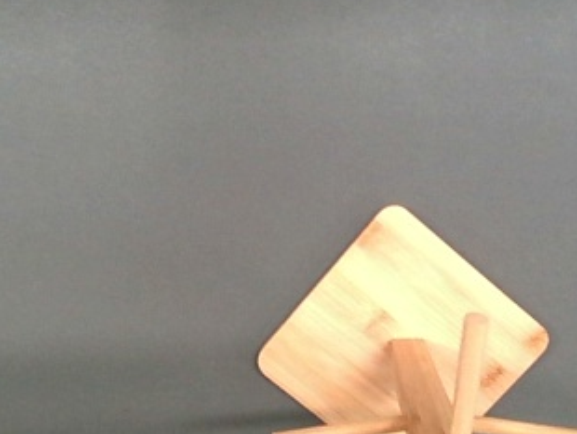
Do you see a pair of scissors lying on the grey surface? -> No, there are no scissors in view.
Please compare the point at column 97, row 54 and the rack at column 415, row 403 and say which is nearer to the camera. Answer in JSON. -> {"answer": "rack at column 415, row 403"}
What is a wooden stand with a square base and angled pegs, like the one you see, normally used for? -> A stand like that is normally used for hanging mugs or similar items on its pegs.
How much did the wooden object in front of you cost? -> I can't tell its price from what I see.
